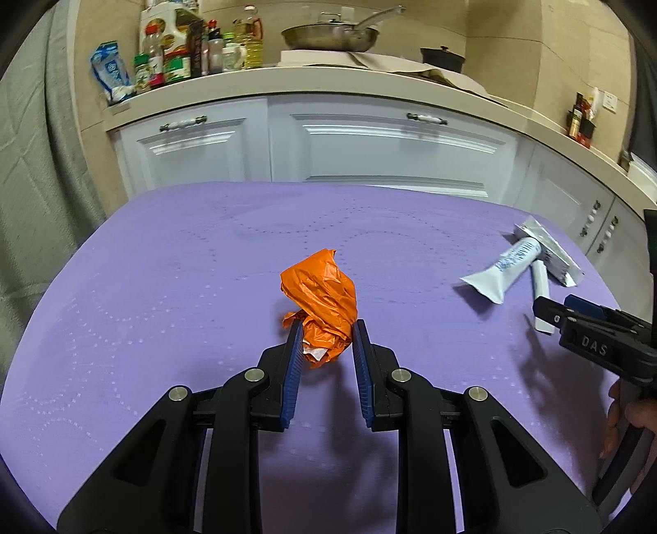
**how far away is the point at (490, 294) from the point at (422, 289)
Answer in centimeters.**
6.0 centimeters.

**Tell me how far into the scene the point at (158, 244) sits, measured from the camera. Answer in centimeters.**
23.4 centimeters.

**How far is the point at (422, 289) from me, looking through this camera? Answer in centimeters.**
20.5 centimeters.

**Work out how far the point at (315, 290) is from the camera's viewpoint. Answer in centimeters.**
12.8 centimeters.

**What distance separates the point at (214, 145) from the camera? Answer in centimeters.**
50.7 centimeters.

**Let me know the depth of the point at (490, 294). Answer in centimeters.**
17.8 centimeters.

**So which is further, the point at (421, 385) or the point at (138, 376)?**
The point at (138, 376).

